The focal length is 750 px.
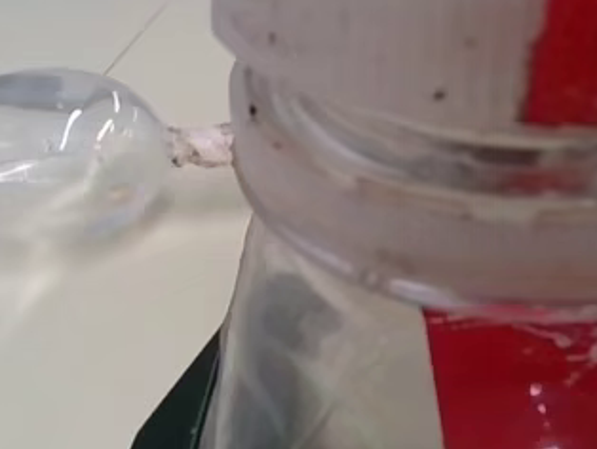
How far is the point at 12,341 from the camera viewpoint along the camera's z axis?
0.956 ft

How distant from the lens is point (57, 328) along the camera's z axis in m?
0.292

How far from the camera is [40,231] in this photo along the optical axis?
1.028 feet

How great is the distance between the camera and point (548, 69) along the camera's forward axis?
0.082m

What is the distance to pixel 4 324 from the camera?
29.9cm

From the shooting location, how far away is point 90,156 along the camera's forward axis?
30.0 centimetres

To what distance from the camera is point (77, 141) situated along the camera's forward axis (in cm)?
30.0
